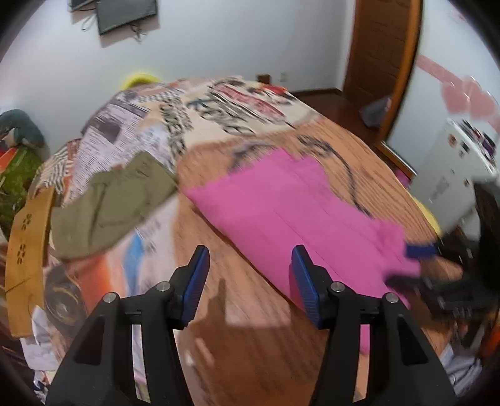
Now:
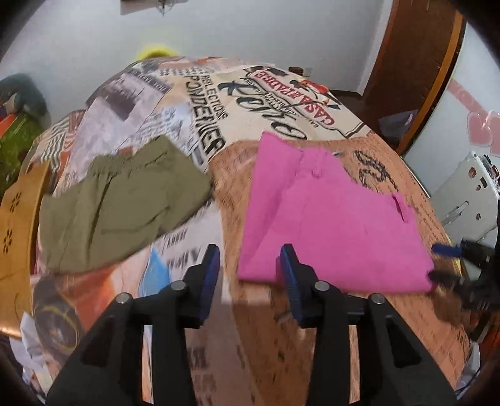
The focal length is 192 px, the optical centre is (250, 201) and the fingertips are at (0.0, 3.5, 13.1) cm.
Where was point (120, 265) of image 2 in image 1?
[113, 248]
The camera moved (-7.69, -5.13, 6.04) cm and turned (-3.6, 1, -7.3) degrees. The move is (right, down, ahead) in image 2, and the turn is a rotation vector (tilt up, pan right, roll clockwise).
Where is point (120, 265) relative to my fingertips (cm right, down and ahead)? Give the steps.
Match in image 1: (113, 248)
Lens distortion: too large to triangulate
Estimated depth ≈ 19.9 cm
Right of the camera ≈ -17.0 cm
Down from the camera ≈ 8.5 cm
From the fingertips = (right, down, depth) - fingertips = (-17.0, 8.5, 19.9) - (0.0, 3.5, 13.1) = (-17.0, 5.0, 6.8) cm
Is that point where the fingertips would close? no
